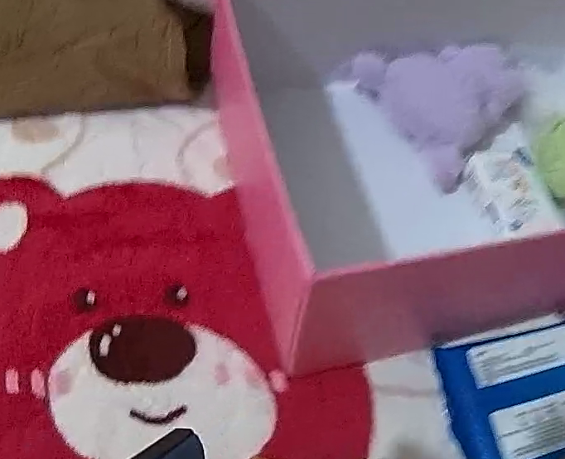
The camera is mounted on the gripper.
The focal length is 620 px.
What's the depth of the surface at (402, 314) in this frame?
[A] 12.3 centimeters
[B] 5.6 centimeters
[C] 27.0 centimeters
[C] 27.0 centimeters
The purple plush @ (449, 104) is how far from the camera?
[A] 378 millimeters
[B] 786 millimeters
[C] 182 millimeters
[A] 378 millimeters
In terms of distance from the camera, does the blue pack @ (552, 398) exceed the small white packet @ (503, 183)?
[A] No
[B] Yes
[A] No
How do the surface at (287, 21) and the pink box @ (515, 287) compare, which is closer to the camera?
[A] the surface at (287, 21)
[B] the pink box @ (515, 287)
[B] the pink box @ (515, 287)
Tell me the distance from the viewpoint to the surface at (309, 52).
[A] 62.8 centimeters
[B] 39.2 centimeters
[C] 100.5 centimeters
[B] 39.2 centimeters
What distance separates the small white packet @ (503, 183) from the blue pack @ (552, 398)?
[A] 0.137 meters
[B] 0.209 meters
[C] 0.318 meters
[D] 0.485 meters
[A] 0.137 meters
